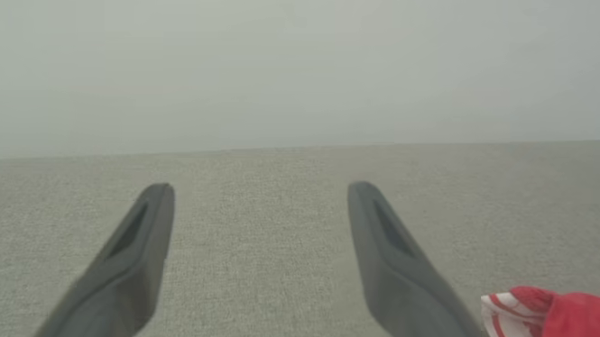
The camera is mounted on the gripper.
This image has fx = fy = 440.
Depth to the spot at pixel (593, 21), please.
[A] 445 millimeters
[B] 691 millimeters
B
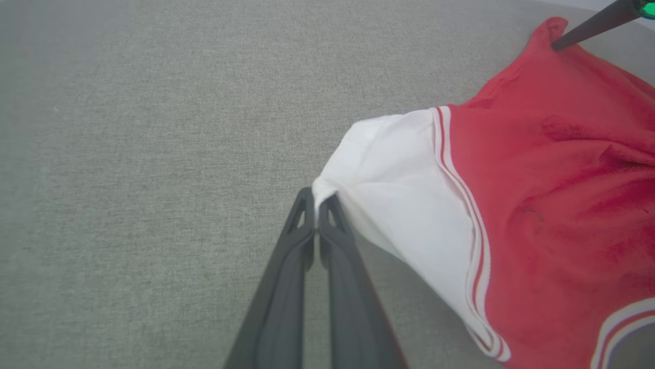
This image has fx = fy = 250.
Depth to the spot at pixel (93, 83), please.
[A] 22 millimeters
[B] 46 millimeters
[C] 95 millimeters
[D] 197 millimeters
D
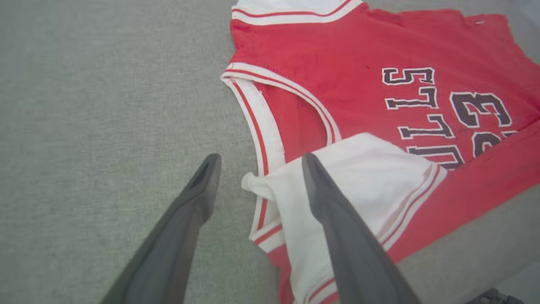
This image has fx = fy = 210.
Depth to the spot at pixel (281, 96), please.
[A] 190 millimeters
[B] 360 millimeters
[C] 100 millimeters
A
